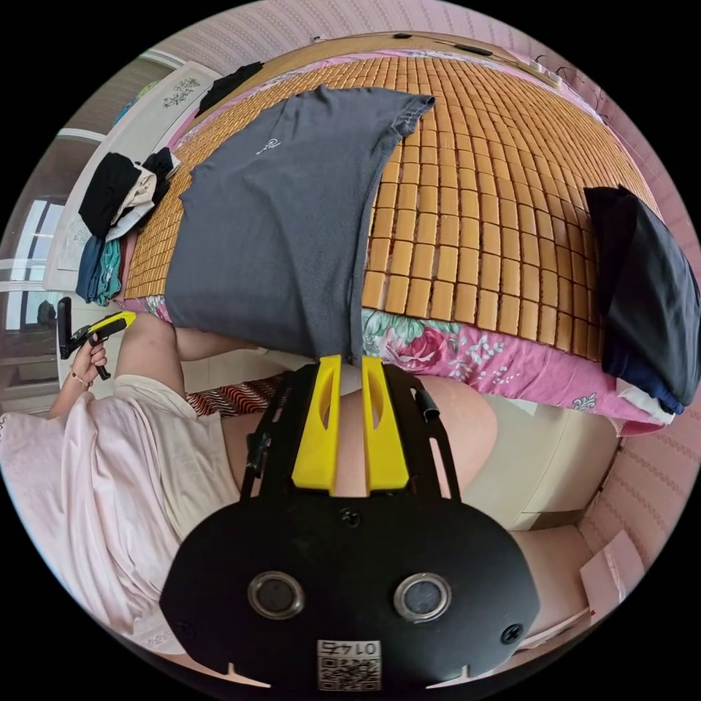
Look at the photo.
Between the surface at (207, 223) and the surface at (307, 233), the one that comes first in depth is the surface at (307, 233).
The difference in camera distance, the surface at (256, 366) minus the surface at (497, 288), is 73.2 cm.
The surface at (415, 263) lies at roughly 18.8 cm from the camera.
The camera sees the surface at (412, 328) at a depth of 19.7 cm.
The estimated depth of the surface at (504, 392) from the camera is 19.5 cm.
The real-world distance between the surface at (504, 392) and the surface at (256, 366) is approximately 93.8 cm.
